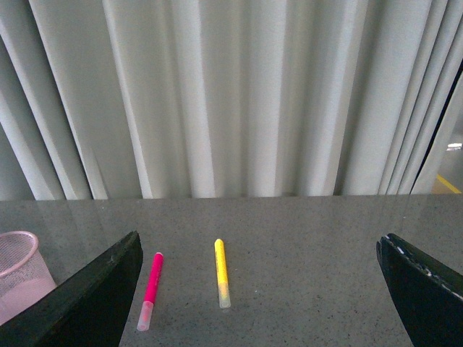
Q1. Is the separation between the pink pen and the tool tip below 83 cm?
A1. yes

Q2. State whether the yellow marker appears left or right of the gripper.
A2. left

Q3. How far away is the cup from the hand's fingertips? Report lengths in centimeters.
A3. around 37.6 cm

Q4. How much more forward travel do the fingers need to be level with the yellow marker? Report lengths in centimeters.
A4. around 22.4 cm

